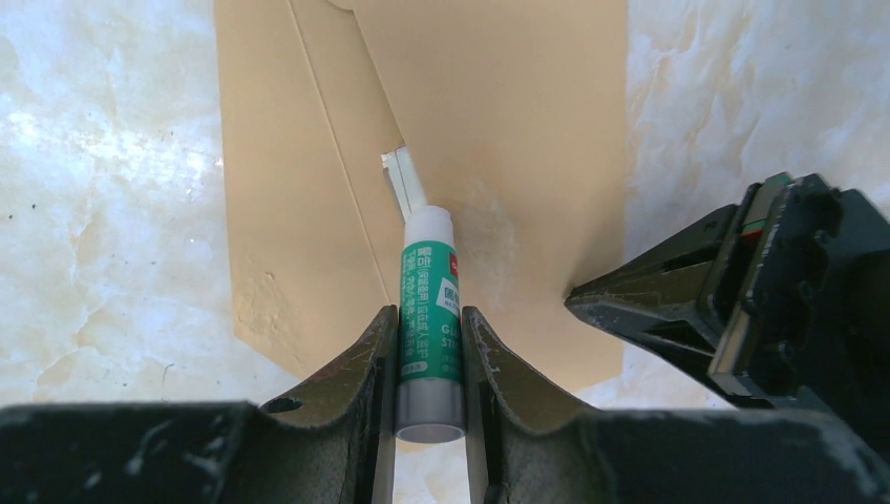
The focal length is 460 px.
Operator: distance from camera to the glue stick at (x=430, y=368), in metres?
Robot: 0.118m
Operator: Determine the physical width of the glue stick at (x=430, y=368). Answer in metres.
Robot: 0.017m
